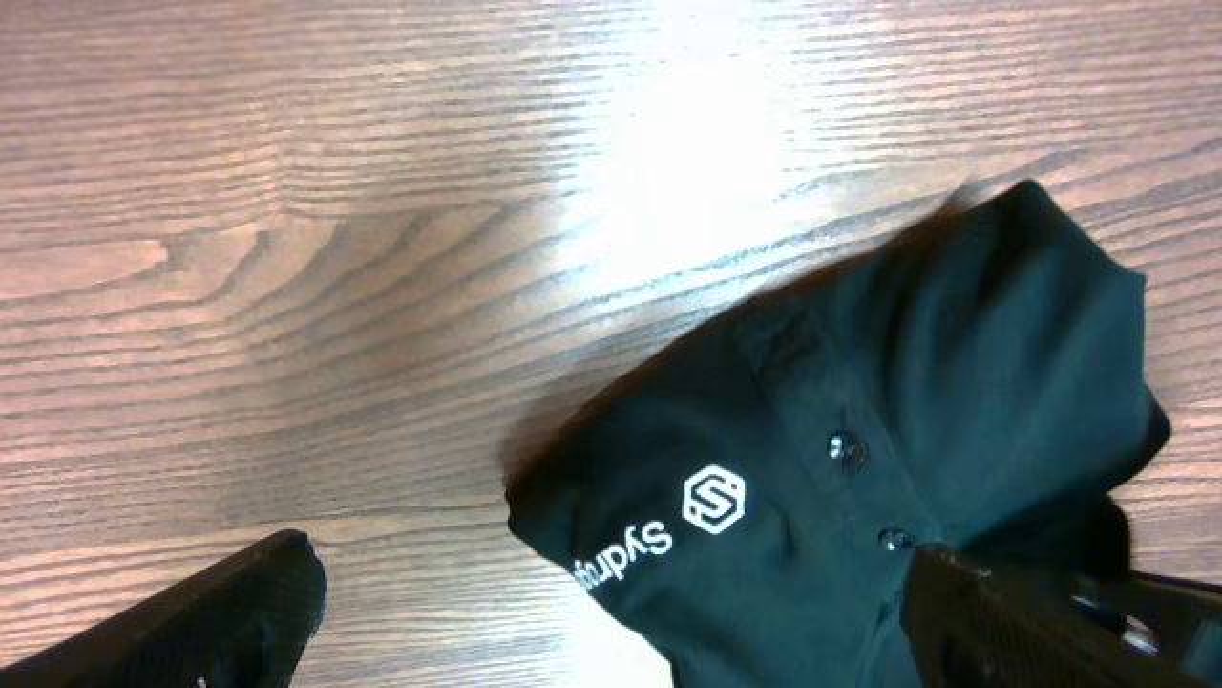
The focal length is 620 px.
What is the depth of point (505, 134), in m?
0.240
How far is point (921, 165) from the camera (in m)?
0.255
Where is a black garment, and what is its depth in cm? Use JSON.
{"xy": [905, 404], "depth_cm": 24.3}
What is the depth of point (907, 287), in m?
0.247
